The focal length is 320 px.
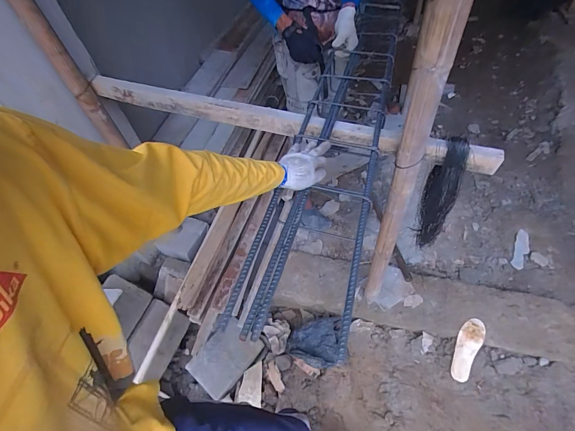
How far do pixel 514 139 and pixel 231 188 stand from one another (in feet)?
8.61

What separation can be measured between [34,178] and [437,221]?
1.05 m

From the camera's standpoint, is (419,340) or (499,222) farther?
(499,222)

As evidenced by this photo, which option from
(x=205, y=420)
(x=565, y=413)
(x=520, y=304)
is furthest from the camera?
(x=520, y=304)

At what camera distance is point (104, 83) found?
1160 mm

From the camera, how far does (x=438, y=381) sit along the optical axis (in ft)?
4.57

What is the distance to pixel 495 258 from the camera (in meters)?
1.73

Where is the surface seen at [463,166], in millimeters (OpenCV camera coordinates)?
(466, -129, 856)

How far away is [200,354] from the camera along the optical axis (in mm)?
1598

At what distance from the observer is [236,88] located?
2.74 meters

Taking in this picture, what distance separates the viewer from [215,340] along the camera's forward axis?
1.62m

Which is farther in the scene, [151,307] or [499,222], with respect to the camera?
[499,222]

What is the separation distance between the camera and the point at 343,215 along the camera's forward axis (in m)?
2.07

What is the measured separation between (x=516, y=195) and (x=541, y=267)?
0.52 metres

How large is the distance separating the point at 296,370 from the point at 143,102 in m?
1.31

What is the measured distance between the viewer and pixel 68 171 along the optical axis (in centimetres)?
26.7

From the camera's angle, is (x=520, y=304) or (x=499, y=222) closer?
(x=520, y=304)

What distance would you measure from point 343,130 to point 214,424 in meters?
0.76

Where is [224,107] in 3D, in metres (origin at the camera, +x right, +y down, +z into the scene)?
(-0.196, -0.337, 1.011)

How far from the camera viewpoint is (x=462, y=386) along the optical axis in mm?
1369

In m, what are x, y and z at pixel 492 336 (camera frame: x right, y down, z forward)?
(0.913, 0.539, 1.440)

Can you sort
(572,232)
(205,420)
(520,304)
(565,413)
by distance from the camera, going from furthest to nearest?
(572,232) → (520,304) → (565,413) → (205,420)

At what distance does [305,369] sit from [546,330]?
42.73 inches
